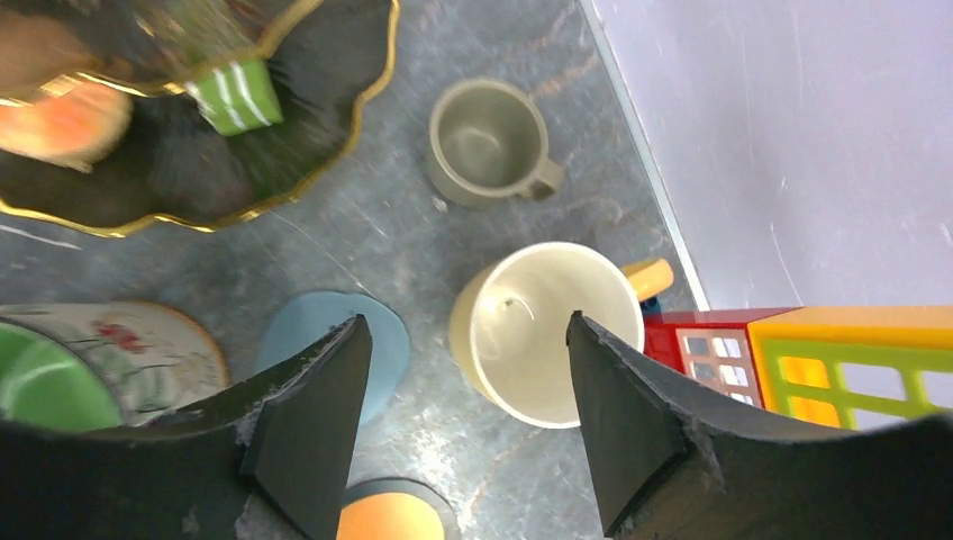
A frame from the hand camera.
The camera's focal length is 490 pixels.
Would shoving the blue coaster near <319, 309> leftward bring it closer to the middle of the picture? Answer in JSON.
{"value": "no"}
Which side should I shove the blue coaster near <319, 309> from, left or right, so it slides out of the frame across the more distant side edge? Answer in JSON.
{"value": "left"}
